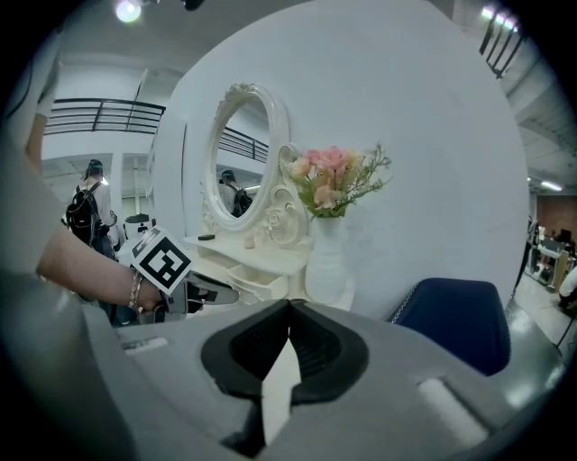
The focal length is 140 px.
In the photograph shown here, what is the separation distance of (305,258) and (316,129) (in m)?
0.39

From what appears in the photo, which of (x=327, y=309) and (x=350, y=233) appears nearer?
(x=327, y=309)

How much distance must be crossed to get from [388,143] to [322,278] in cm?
37.1

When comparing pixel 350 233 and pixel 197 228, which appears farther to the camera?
pixel 197 228

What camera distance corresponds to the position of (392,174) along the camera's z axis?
27.4cm

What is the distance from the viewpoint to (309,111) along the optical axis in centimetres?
35.1

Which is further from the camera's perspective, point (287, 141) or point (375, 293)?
point (287, 141)

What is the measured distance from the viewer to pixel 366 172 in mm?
209

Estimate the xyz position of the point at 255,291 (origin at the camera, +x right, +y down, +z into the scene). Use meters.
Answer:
(-0.070, 0.129, 0.266)

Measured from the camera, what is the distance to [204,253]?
0.61 metres

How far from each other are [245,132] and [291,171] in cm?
48.4

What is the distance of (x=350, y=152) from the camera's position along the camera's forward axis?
17.6 centimetres

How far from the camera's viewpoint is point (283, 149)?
0.38 m

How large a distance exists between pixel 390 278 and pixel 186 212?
1.39 metres

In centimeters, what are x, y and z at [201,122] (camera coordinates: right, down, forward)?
(-64.3, -78.9, 74.0)

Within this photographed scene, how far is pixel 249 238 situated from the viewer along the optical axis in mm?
463

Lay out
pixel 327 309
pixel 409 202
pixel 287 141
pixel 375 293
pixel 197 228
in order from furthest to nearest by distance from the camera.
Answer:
pixel 197 228
pixel 287 141
pixel 375 293
pixel 409 202
pixel 327 309

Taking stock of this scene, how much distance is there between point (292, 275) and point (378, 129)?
17.05 inches

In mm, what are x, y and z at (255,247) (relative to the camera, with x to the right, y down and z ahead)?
(-120, 61, 476)

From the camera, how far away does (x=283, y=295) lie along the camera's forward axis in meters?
0.30

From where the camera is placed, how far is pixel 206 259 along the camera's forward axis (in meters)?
0.59

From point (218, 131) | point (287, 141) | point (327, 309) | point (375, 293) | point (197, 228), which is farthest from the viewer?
point (197, 228)

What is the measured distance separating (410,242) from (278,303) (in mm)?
358
